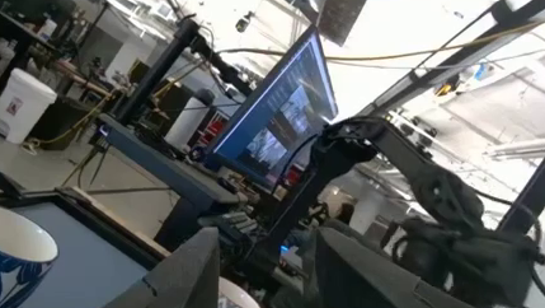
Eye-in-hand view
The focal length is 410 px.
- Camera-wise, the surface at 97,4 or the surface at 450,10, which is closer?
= surface at 450,10
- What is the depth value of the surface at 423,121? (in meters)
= 4.70
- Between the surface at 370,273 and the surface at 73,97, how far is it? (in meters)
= 4.44
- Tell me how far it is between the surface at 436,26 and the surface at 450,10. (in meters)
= 0.19
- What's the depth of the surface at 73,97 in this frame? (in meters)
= 3.99
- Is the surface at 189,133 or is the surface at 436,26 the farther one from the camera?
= surface at 436,26
